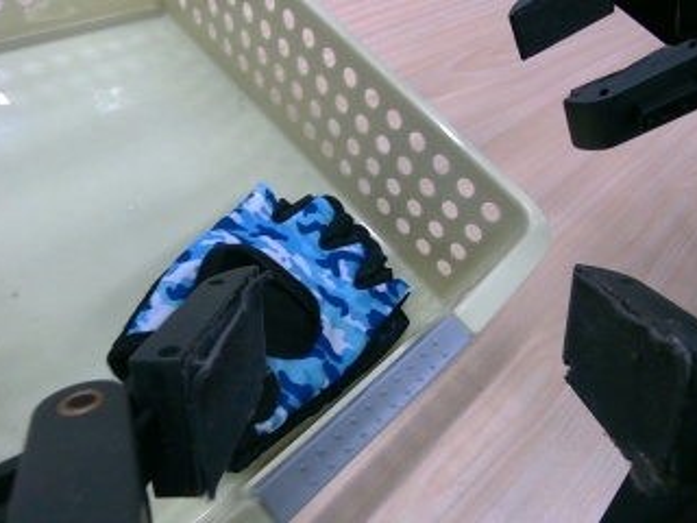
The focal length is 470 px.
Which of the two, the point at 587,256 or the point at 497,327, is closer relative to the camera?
the point at 497,327

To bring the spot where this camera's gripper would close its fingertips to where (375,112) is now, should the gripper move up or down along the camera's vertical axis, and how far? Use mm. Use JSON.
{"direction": "up", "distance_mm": 77}

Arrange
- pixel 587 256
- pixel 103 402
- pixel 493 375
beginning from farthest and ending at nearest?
pixel 587 256, pixel 493 375, pixel 103 402

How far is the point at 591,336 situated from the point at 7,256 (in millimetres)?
232

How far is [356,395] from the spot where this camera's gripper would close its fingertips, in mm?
41

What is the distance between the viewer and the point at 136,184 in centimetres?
24.7

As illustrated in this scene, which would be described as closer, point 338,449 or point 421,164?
point 338,449

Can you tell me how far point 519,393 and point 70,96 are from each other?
28.6 cm

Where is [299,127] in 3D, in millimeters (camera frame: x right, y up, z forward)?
(-27, 76, 269)

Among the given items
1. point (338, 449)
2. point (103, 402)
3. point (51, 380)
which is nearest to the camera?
point (103, 402)

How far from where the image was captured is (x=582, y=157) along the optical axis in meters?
0.345

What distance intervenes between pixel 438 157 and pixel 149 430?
168 millimetres

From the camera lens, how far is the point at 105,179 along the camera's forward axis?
0.798 feet

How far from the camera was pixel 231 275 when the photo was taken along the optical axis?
0.314 ft

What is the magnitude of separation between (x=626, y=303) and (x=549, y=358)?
0.190 metres

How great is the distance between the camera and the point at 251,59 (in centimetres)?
27.0

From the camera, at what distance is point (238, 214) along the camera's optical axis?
22.0 centimetres

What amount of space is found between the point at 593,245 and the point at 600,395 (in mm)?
250

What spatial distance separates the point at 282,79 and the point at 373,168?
2.89 inches

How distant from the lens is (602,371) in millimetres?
82

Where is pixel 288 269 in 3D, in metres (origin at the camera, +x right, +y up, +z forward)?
(-0.026, -0.003, 0.209)

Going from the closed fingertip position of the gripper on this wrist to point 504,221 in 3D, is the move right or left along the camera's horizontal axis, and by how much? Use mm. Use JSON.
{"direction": "right", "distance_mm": 48}

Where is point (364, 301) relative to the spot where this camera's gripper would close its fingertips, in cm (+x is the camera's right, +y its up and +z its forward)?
(-0.9, -1.1, 10.5)

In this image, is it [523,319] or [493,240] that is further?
[523,319]

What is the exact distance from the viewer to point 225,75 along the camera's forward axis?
0.298 meters

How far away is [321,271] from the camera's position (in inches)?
8.71

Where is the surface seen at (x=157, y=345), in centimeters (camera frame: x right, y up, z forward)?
(-2.8, -1.2, 7.1)
